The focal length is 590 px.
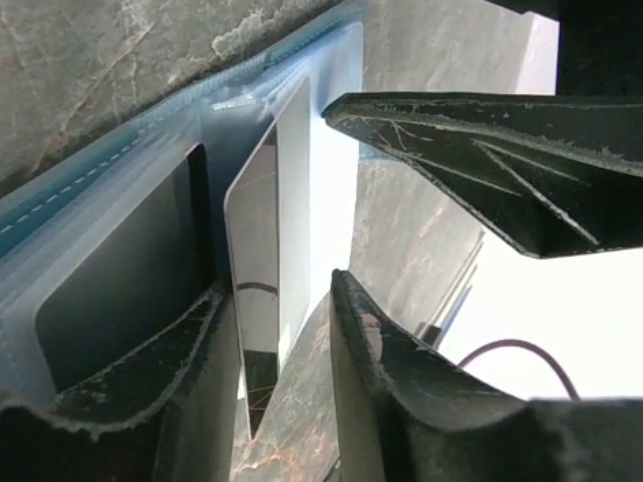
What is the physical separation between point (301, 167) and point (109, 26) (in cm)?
6.9

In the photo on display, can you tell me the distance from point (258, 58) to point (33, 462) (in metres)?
0.120

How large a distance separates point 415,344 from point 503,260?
653 millimetres

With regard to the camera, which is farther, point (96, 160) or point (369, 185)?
point (369, 185)

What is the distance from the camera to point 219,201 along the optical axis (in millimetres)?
125

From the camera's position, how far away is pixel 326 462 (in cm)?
33.5

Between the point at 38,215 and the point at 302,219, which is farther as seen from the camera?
the point at 302,219

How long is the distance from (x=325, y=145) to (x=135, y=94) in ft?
0.241

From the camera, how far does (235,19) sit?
129 millimetres

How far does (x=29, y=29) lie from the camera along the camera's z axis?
0.083 meters

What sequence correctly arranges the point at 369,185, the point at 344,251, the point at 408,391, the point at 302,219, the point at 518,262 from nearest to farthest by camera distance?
1. the point at 408,391
2. the point at 302,219
3. the point at 344,251
4. the point at 369,185
5. the point at 518,262

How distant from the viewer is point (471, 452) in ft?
0.144

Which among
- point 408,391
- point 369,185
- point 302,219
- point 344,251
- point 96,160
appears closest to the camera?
point 408,391

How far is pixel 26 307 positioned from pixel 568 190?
0.442ft

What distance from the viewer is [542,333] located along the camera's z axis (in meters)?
0.725

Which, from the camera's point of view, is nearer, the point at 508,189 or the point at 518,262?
the point at 508,189

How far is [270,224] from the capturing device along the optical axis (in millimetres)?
145

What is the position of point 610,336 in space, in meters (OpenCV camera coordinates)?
(0.325, 0.107, 0.687)

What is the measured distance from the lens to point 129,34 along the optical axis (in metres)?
0.102

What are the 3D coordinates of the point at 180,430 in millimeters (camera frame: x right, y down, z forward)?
(-16, 21, 67)

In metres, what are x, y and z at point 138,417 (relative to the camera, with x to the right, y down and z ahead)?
(-0.020, 0.019, 0.064)

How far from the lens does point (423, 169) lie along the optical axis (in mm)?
167

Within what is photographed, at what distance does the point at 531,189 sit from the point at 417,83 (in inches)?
5.14
